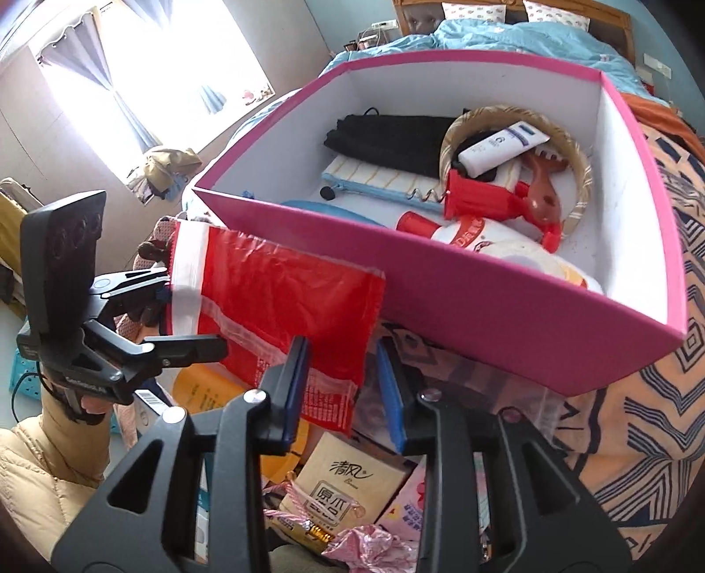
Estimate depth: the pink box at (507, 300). about 0.073 meters
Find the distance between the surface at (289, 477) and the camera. about 0.129 meters
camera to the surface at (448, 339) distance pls about 0.135 meters
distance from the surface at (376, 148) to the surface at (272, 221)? about 0.156 meters
